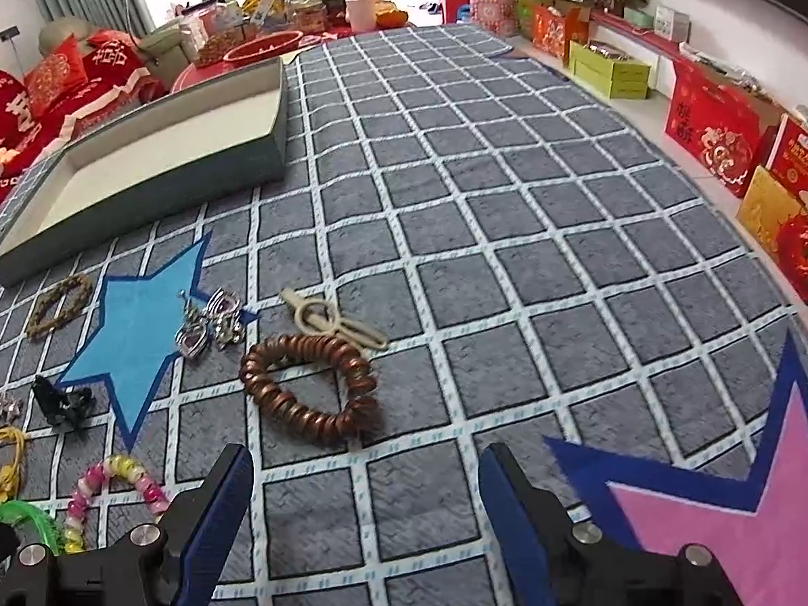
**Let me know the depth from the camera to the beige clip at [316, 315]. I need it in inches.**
Its depth is about 7.4 inches.

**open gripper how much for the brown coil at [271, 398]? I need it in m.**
Maybe 0.053 metres.

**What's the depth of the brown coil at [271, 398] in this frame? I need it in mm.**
159 millimetres or so.

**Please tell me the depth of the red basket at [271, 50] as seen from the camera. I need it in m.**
0.672 metres or so.

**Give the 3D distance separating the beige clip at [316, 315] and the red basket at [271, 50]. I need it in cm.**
roughly 77.6 centimetres

